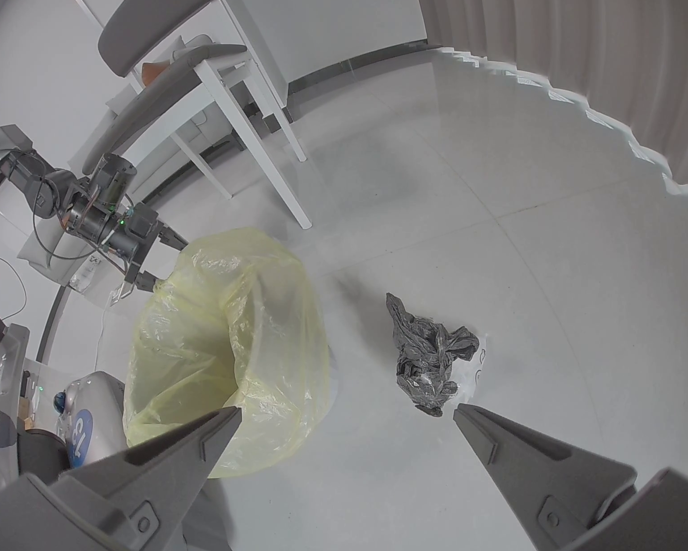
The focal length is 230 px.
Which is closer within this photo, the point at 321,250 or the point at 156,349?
the point at 156,349

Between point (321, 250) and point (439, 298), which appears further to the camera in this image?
point (321, 250)

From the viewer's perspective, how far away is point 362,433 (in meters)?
0.306

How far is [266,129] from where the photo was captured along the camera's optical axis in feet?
3.955

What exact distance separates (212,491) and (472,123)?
1.189 metres

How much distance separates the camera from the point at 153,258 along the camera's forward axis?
0.904 metres

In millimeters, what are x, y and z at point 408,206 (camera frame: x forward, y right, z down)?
(509, 145, -158)

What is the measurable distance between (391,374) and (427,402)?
109 mm

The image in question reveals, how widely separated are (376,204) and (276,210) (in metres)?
0.317

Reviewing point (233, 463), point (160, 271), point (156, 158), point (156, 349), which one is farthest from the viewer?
point (156, 158)

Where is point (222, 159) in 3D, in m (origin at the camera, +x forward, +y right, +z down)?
(1.211, -0.716, -0.697)

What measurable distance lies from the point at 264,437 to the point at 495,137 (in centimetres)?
82.6

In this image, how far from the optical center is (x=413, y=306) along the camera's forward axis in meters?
0.385

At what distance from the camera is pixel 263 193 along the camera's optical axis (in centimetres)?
77.4

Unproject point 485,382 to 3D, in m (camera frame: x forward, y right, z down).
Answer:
(0.285, 0.208, 0.152)

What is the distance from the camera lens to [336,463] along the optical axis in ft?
0.955

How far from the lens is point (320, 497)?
26.8 centimetres

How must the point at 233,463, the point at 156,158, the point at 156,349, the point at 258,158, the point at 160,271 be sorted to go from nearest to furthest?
the point at 233,463 → the point at 156,349 → the point at 258,158 → the point at 160,271 → the point at 156,158

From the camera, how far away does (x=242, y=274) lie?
0.195m

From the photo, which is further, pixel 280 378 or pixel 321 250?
pixel 321 250

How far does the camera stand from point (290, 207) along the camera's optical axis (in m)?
0.530

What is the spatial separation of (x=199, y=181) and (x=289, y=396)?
4.680ft

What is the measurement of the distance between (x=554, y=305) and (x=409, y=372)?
11.30 inches
